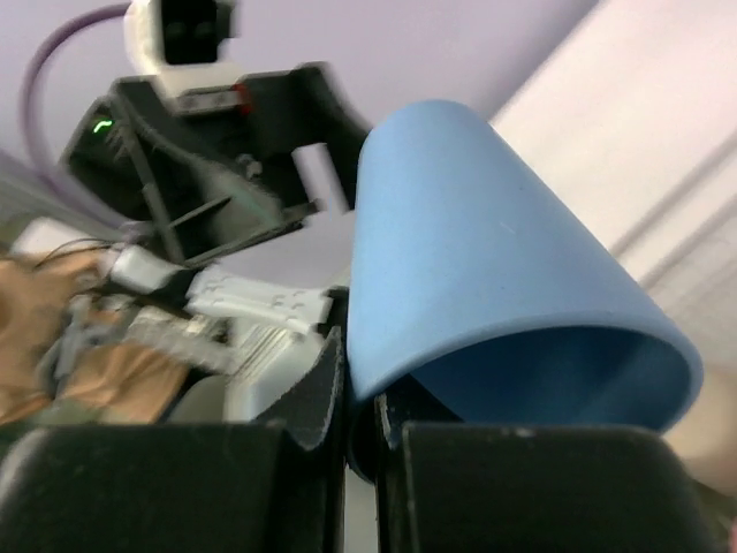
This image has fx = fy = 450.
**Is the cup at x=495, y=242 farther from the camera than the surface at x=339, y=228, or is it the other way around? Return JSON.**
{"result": "surface at x=339, y=228"}

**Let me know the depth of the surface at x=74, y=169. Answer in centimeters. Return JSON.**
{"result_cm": 29.7}

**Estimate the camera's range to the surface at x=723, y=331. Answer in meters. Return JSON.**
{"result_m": 0.351}

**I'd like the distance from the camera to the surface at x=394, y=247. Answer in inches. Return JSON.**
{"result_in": 4.4}

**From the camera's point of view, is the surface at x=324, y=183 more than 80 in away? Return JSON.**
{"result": false}

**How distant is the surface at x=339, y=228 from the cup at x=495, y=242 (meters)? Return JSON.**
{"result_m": 0.782}

